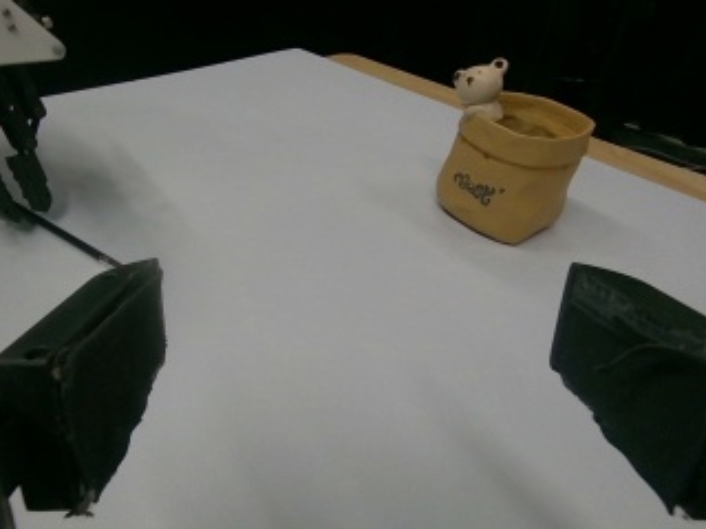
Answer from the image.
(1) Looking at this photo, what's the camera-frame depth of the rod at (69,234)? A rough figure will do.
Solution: 306 millimeters
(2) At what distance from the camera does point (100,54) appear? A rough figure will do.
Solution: 961 millimeters
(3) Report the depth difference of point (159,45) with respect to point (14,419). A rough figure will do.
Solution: 995 millimeters
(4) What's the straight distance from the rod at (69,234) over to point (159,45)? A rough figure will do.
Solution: 923 millimeters
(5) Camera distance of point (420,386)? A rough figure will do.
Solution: 234 millimeters
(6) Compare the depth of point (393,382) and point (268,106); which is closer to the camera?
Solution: point (393,382)
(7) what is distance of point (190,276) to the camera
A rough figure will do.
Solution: 286 millimeters
